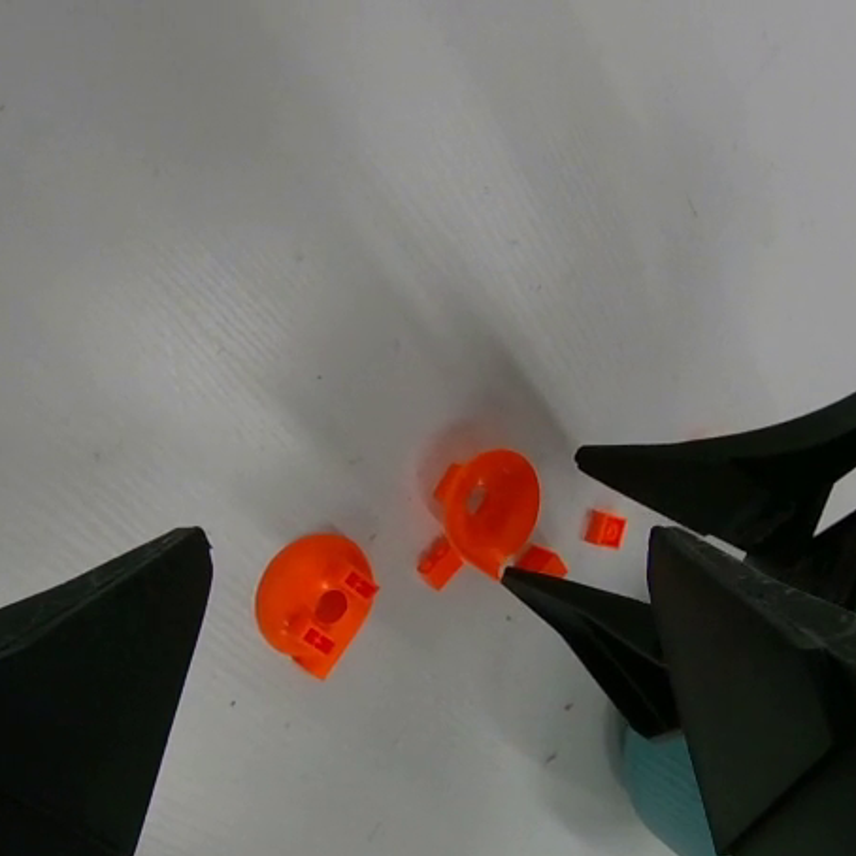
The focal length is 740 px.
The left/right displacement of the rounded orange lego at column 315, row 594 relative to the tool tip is 4.2 cm to the left.
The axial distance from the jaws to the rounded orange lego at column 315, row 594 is 4.7 cm.
